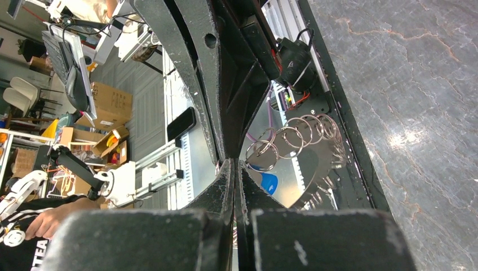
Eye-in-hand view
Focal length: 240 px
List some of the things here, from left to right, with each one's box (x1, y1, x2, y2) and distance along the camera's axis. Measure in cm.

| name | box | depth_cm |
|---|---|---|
| beige chair | [3, 88, 32, 117] | 403.6 |
| beige chair | [10, 77, 63, 107] | 411.1 |
| cardboard box | [12, 148, 37, 178] | 282.4 |
| cardboard box | [30, 56, 52, 76] | 477.2 |
| black keyboard | [42, 31, 74, 85] | 57.2 |
| cardboard box | [59, 127, 104, 146] | 275.3 |
| black computer mouse | [65, 66, 89, 111] | 52.4 |
| cardboard box | [76, 82, 132, 131] | 280.2 |
| cardboard box | [92, 126, 130, 158] | 277.8 |

